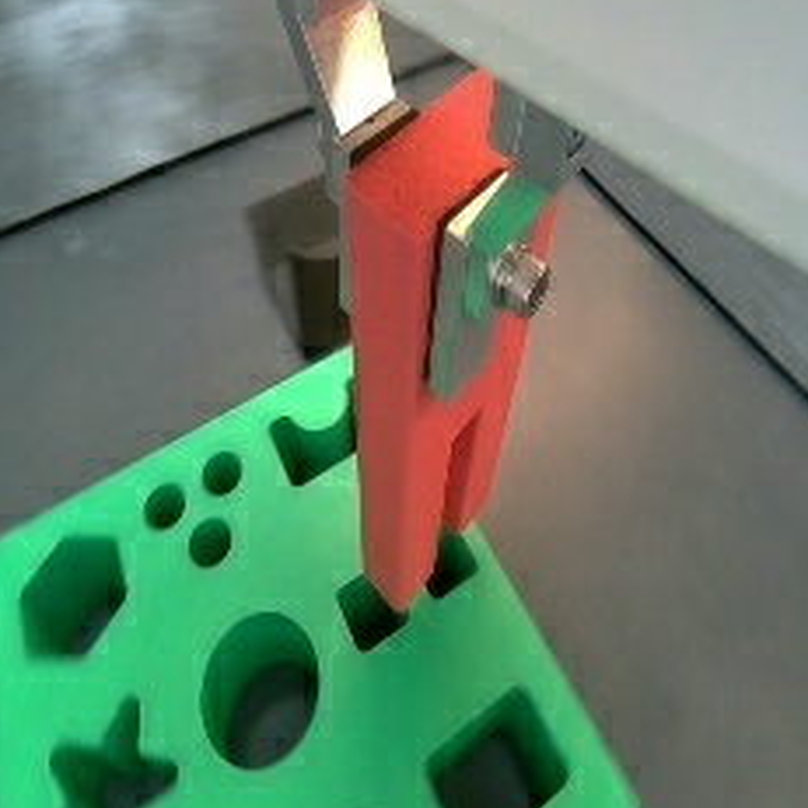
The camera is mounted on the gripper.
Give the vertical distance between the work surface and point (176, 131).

Its height is 0.7 inches.

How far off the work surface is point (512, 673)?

Its height is 1.9 inches.

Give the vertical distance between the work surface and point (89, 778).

Its height is 0.7 inches.

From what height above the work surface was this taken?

It's 11.6 inches up.

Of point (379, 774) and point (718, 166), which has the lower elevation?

Point (379, 774) is lower.

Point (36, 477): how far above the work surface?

It's 0.0 inches up.

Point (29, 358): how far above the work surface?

It's 0.0 inches up.

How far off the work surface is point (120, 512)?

It's 1.9 inches up.

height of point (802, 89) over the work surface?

Its height is 10.3 inches.

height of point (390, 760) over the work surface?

Its height is 1.9 inches.

